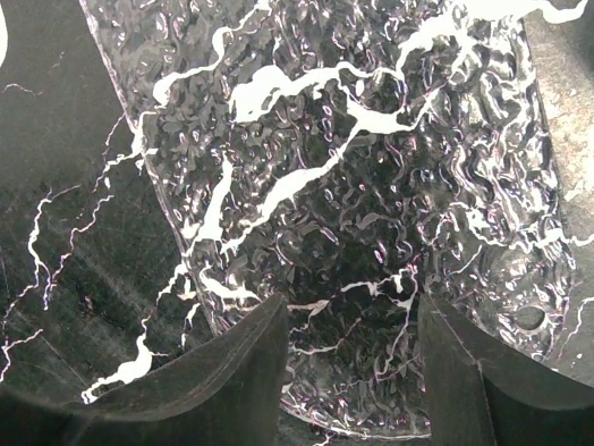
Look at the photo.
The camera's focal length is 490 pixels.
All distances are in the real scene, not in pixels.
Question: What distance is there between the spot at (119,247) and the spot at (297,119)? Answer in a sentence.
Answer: The 3D distance between the spot at (119,247) and the spot at (297,119) comes to 3.0 inches.

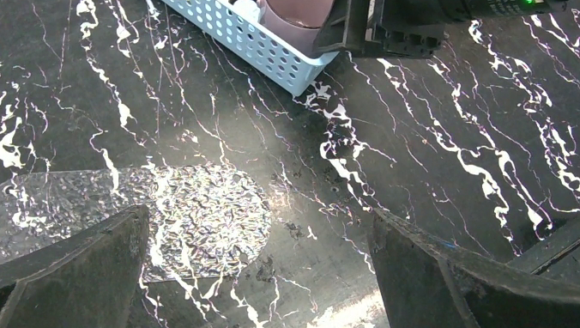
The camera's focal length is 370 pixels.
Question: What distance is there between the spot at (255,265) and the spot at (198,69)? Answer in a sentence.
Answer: The 3D distance between the spot at (255,265) and the spot at (198,69) comes to 9.3 inches.

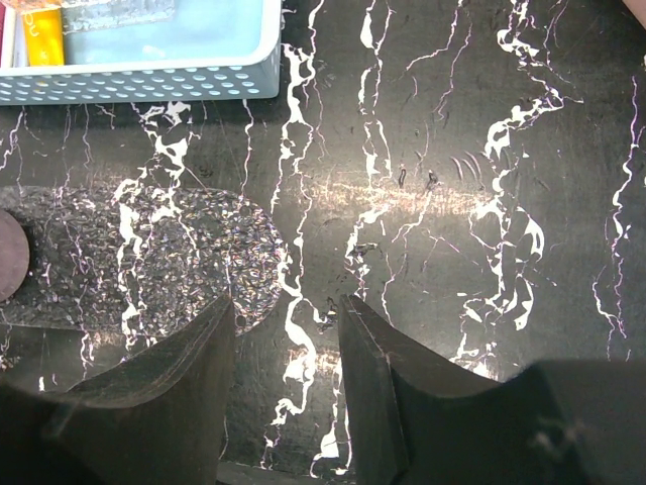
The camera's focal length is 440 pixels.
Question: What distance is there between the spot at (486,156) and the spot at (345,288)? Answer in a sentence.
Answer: The 3D distance between the spot at (486,156) and the spot at (345,288) comes to 5.5 inches.

